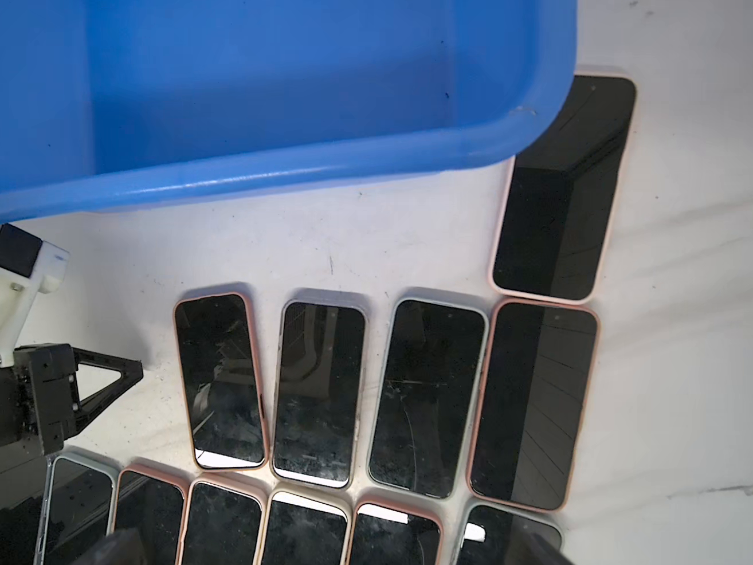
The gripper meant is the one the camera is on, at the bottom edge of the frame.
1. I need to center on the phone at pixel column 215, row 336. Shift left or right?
left
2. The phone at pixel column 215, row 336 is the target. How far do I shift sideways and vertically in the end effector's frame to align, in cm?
left 10.2 cm / down 6.6 cm
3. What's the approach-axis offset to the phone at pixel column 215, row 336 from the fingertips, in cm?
24.5 cm
